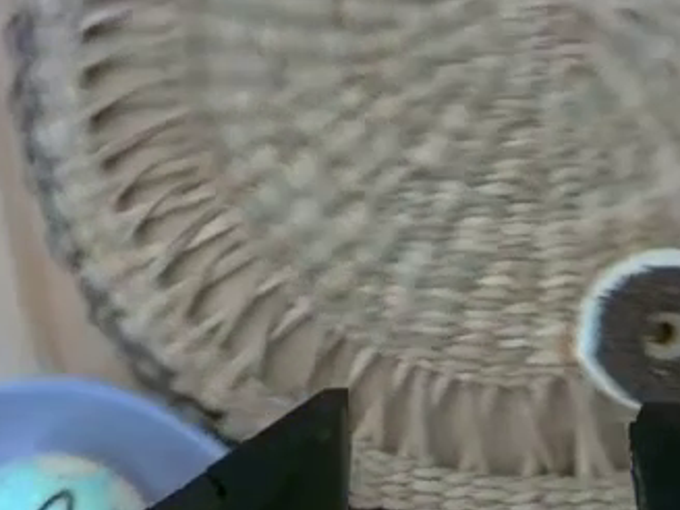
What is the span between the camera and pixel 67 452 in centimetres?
24.9

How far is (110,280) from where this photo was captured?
0.260 m

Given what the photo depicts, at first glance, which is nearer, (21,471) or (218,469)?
(218,469)

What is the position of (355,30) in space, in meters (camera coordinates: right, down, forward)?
(0.006, -0.077, 0.237)

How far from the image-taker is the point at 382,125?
9.13 inches

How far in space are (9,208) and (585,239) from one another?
0.216m

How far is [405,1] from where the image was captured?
0.759 feet

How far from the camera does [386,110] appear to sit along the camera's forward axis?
0.760 ft

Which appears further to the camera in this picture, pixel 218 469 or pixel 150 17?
pixel 150 17

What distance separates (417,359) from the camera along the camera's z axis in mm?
225

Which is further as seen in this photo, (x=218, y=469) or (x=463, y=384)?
(x=463, y=384)

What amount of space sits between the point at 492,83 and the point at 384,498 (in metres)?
0.145

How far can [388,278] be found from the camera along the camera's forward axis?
0.753ft

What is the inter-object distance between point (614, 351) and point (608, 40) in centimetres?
10.0

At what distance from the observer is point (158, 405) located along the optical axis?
253 millimetres

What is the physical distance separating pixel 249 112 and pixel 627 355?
0.152 metres

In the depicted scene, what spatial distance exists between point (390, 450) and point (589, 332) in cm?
8.0

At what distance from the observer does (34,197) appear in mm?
274

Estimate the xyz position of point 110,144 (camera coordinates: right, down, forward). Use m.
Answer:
(-0.082, -0.040, 0.263)

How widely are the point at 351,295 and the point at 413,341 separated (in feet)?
0.088

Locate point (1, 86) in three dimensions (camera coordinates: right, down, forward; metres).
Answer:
(-0.127, -0.063, 0.280)
